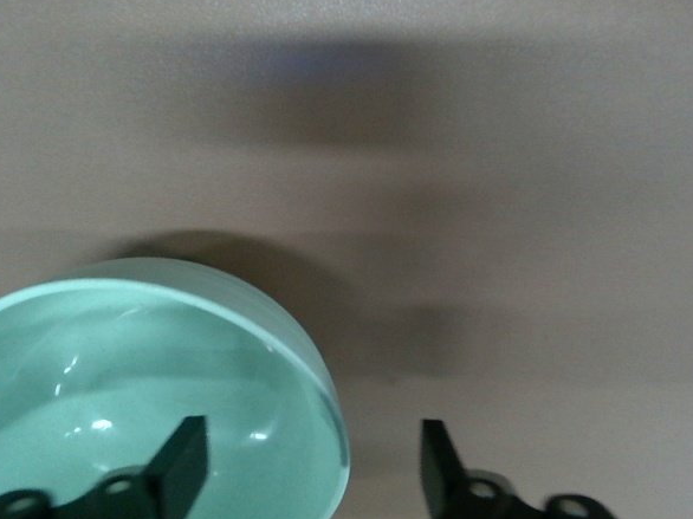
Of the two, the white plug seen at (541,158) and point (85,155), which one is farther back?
I'd need a view that shows the white plug, and this one doesn't.
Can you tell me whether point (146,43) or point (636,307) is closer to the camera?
Point (146,43)
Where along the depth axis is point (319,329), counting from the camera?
192 millimeters
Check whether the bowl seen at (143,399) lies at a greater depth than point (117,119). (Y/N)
Y
